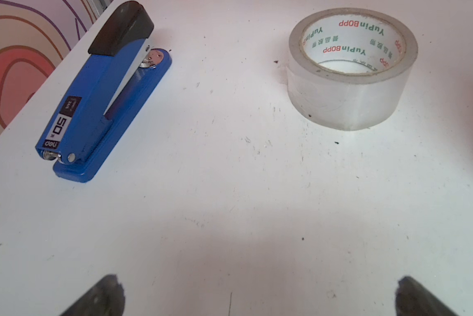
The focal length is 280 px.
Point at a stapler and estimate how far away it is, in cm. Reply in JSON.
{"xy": [122, 72], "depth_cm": 23.5}
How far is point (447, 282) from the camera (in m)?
0.152
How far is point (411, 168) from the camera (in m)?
0.197
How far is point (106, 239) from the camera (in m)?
0.183
